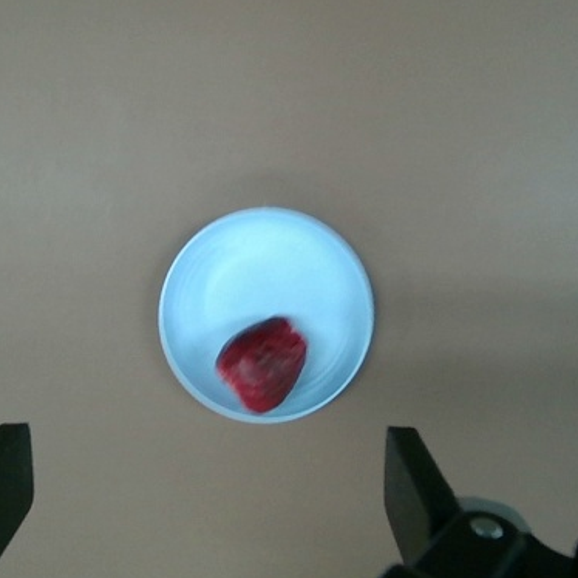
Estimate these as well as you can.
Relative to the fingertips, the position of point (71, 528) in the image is lower.
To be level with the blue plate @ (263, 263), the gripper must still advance 0.417 meters.
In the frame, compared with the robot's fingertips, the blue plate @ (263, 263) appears higher.
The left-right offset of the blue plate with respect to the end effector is 0.026 meters to the right.
